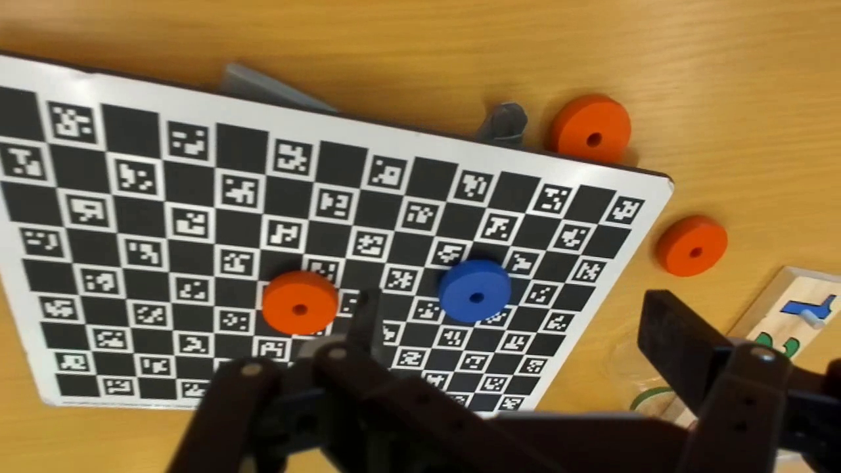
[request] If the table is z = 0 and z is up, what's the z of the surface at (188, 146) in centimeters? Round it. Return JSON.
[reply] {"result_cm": 2}
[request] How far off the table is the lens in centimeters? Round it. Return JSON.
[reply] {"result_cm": 21}
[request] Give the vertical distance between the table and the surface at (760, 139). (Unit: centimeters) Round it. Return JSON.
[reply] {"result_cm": 0}
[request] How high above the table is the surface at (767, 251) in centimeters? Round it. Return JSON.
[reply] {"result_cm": 0}
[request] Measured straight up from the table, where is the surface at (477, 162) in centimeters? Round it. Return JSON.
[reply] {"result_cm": 2}
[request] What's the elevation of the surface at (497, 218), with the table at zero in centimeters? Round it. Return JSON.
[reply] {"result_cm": 2}
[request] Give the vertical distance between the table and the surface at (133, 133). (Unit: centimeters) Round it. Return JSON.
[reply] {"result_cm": 2}
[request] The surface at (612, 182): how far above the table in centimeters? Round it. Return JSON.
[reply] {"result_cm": 2}
